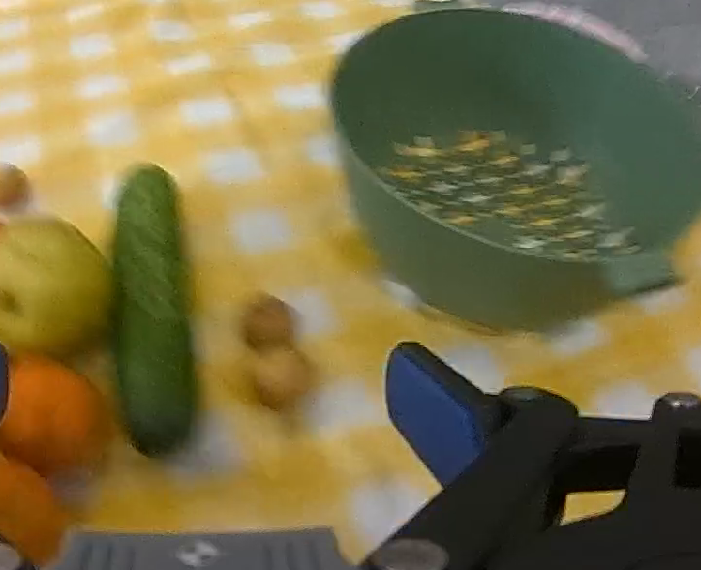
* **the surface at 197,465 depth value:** 11.2 inches.
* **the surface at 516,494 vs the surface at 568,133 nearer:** The surface at 516,494.
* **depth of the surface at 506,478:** 3.0 inches.
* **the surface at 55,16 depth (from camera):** 20.1 inches.
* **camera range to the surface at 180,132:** 16.7 inches.
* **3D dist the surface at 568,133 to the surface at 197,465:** 11.0 inches.
